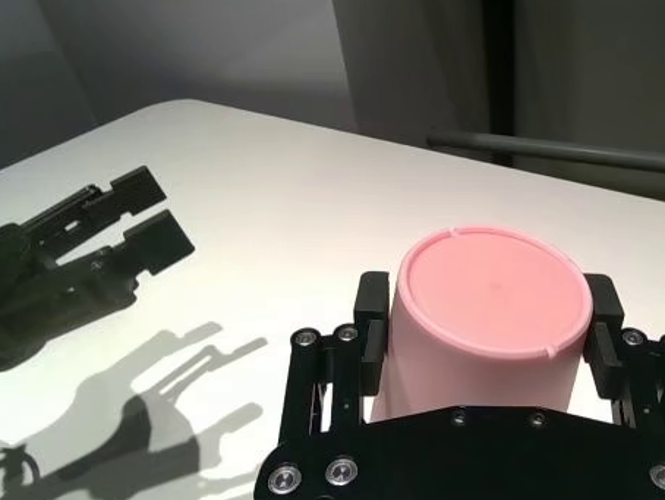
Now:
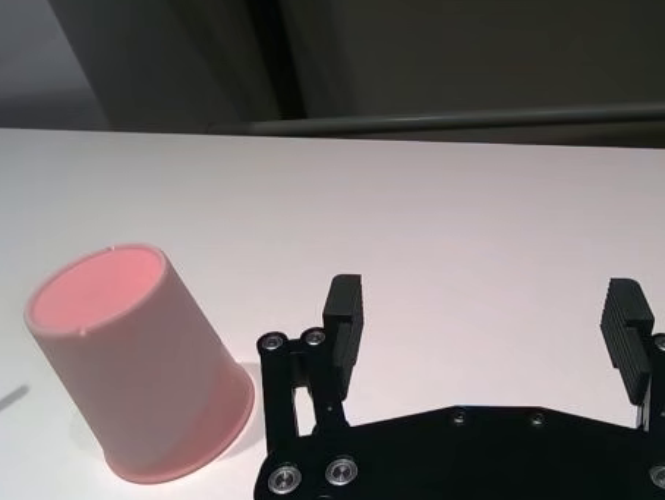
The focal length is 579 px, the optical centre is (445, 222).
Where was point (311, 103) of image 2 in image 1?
[523, 117]
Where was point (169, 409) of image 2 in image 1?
out of view
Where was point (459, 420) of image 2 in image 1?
on the gripper
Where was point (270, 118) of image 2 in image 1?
[480, 125]
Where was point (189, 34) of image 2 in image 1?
[433, 36]
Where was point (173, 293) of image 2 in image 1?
hidden
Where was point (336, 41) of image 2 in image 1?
[567, 59]
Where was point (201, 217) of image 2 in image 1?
hidden
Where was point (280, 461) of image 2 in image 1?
on the gripper
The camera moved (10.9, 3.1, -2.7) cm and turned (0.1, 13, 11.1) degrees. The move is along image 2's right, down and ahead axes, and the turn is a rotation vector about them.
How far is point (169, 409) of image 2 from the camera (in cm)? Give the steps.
Match in image 1: out of view, so can't triangulate
Estimated depth ≈ 22.4 cm
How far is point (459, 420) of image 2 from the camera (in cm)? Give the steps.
Match in image 1: it moves with the camera, so can't triangulate
Estimated depth ≈ 11.6 cm
